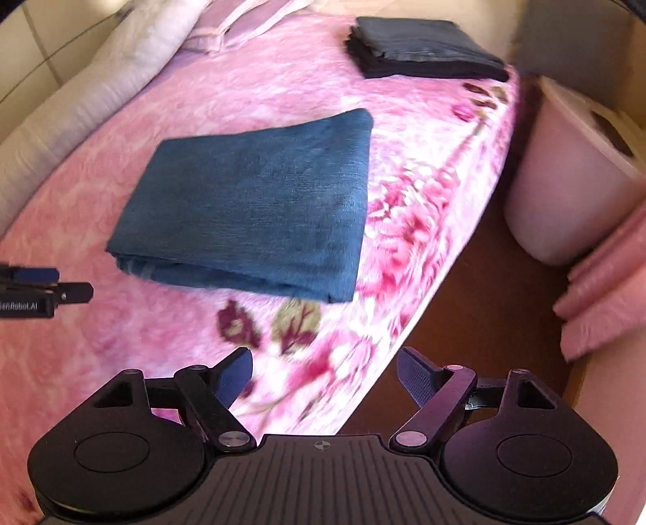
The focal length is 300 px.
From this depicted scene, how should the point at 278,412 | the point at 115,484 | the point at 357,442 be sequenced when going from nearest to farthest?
the point at 115,484, the point at 357,442, the point at 278,412

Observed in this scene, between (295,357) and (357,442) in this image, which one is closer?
(357,442)

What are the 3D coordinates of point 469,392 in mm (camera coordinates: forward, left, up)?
(77, -46, -32)

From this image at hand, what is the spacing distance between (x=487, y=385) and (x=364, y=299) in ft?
0.724

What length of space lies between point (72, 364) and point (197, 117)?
0.496 meters

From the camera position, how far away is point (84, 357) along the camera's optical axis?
30.1 cm

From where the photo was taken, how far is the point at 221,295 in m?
0.313

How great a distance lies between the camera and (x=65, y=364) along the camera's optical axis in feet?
0.980

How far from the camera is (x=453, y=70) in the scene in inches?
17.62

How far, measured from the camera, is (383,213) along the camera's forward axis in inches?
13.24

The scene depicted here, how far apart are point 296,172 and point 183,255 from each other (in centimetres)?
15.6

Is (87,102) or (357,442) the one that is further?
(87,102)

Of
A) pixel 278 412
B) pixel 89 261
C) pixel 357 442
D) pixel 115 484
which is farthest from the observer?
pixel 89 261

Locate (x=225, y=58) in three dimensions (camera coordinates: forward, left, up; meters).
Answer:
(0.643, 0.246, 0.630)

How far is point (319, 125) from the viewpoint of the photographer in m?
0.368

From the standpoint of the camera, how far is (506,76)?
433 millimetres

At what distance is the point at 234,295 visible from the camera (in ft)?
1.016

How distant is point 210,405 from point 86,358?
356 millimetres

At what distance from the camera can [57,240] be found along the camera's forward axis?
16.31 inches

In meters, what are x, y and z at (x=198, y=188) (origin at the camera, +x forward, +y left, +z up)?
(0.335, 0.139, 0.117)

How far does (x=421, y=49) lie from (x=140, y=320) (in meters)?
0.657

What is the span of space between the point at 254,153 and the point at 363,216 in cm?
16.6

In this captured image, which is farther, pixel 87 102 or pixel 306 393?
pixel 87 102
